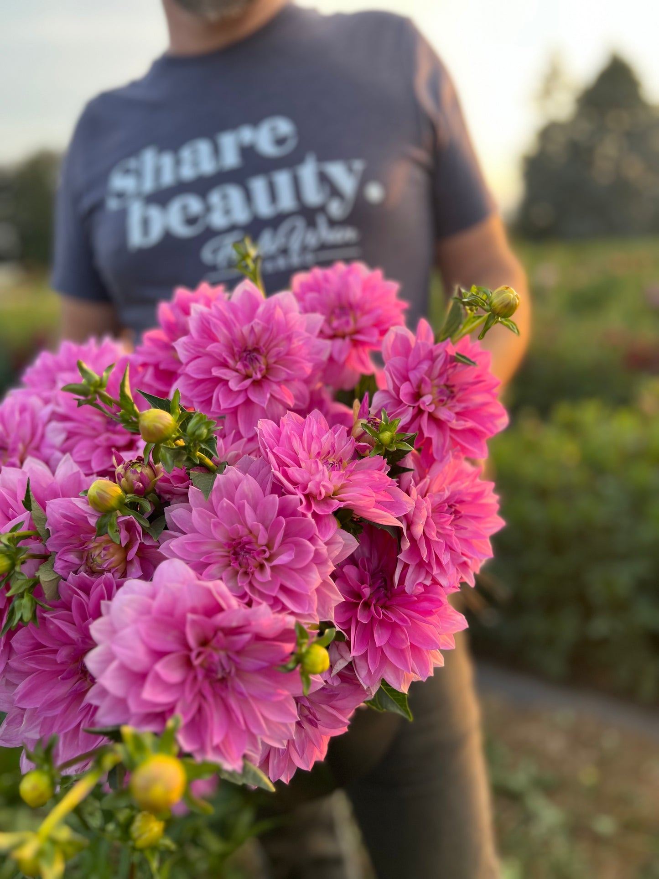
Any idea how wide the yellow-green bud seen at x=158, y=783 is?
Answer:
Approx. 2.7 cm
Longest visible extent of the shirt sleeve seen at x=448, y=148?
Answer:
Approx. 23.0 cm
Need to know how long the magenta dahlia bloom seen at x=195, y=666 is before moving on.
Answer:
Approx. 12.4 cm
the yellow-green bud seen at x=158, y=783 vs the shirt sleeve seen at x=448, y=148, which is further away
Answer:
The shirt sleeve
